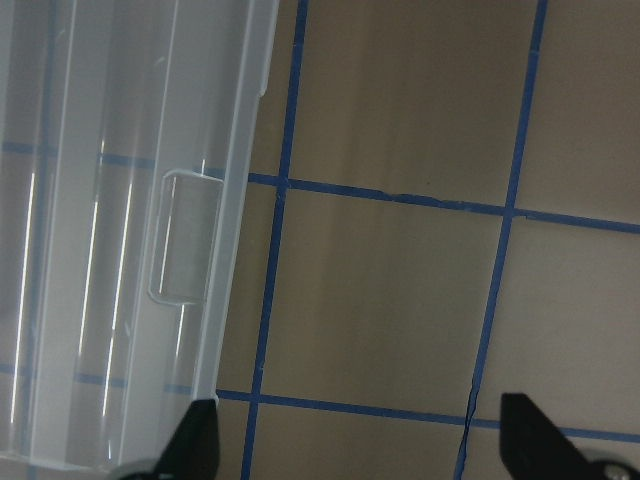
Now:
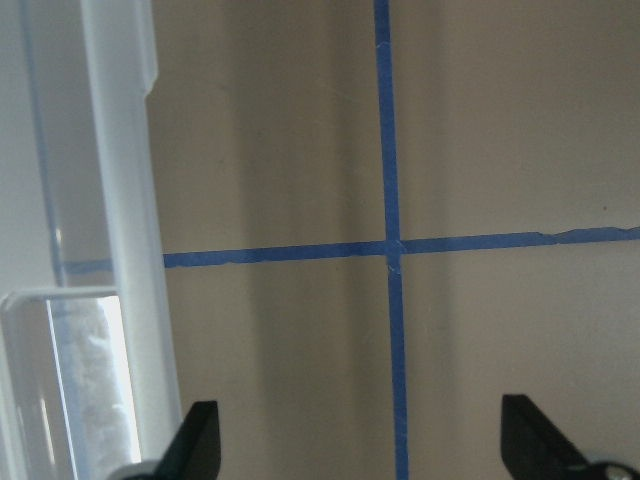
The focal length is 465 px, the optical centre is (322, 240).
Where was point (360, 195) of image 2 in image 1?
[266, 142]
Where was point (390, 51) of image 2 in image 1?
[302, 50]
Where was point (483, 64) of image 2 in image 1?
[361, 71]
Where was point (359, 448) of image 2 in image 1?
[237, 317]
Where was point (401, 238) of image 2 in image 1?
[289, 177]
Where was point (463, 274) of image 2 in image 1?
[327, 210]
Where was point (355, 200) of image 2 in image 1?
[262, 145]
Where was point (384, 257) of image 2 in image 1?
[275, 188]
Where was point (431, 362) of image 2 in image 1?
[296, 266]
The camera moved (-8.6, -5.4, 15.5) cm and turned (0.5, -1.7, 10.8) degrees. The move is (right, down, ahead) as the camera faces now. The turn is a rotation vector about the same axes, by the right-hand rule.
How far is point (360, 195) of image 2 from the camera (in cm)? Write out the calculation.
In image 1: (266, 142)
Lens distortion: small
Without the rotation = (266, 142) rotated by (-0.5, 1.7, -10.8) degrees = (263, 157)
Disparity in x = 263 - 360 = -97 px
Pixels from centre = 263 - 322 = -59 px
Depth = (focal length · move right - pixels from centre · move ahead) / disparity = (465 · (-8.6) - (-59) · 15.5) / (-97) = (-3999 - (-914.5)) / (-97) = -3084.5 / (-97) = 31.8 cm
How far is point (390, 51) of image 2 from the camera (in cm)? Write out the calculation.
In image 1: (302, 50)
Lens distortion: small
Without the rotation = (302, 50) rotated by (-0.5, 1.7, -10.8) degrees = (281, 61)
Disparity in x = 281 - 390 = -109 px
Pixels from centre = 281 - 322 = -41 px
Depth = (focal length · move right - pixels from centre · move ahead) / disparity = (465 · (-8.6) - (-41) · 15.5) / (-109) = (-3999 - (-635.5)) / (-109) = -3363.5 / (-109) = 30.9 cm
